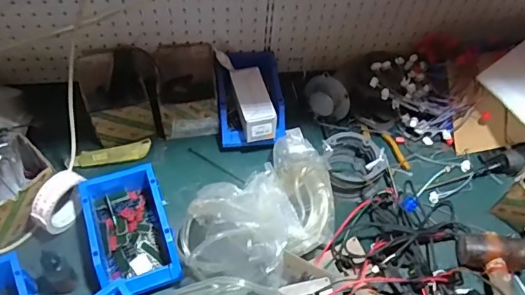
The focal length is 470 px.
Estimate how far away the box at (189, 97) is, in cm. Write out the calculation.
Opposite edges: (182, 43), (192, 137)
Actual span: about 17.3 cm
Span in the image = sqrt((192 - 182)^2 + (137 - 43)^2) = 95 px
Depth = focal length * actual span / span in the image = 470 * 17.3 / 95 = 85.6 cm
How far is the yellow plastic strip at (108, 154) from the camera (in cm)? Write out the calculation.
Opposite edges: (74, 163), (150, 147)
Actual span: about 13.7 cm
Span in the image = sqrt((150 - 74)^2 + (163 - 147)^2) = 78 px
Depth = focal length * actual span / span in the image = 470 * 13.7 / 78 = 82.6 cm
